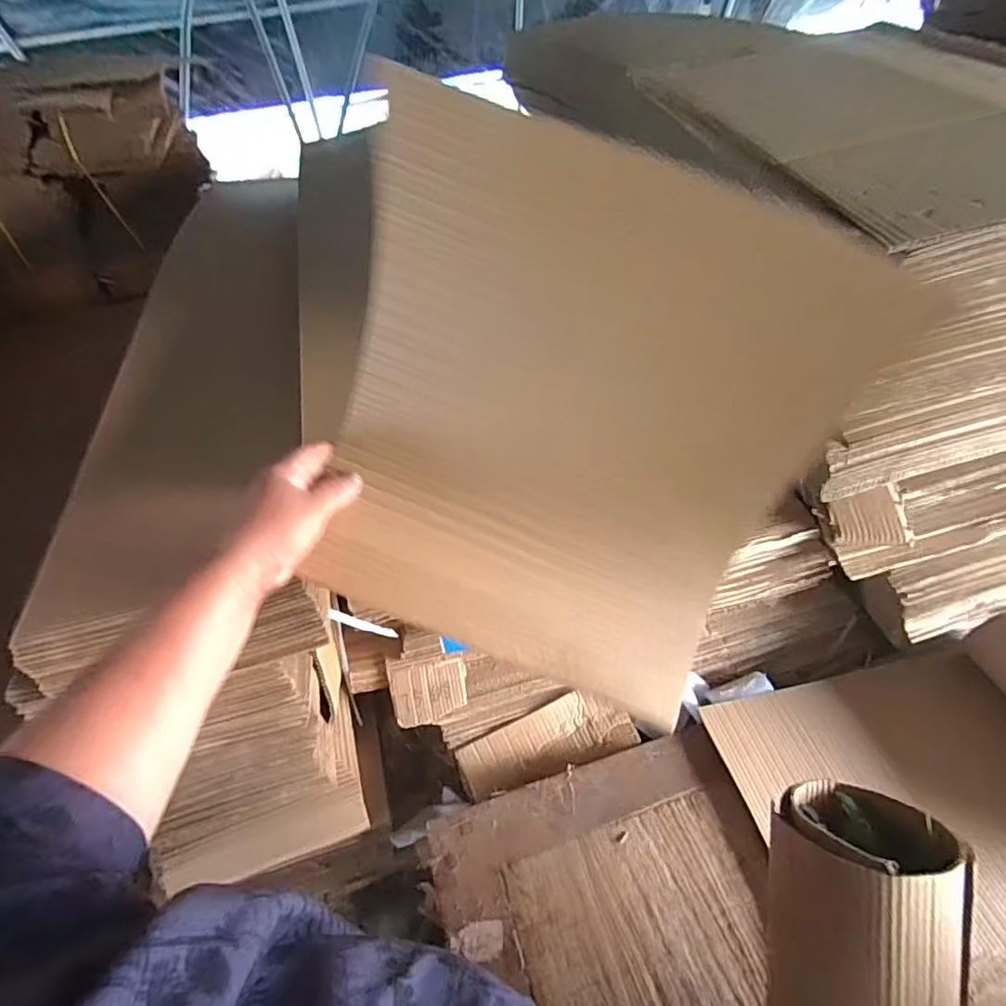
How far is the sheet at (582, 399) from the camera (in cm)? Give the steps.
Edge pixels: (302, 152), (863, 388)
True size ≈ 46.3 cm
Size in pixels = √((863 − 302)² + (388 − 152)²) = 609 px
Focal length ≈ 530 px
Distance from the camera = focal length × true size ÷ size in pixels = 530 × 46.3 ÷ 609 = 40.3 cm
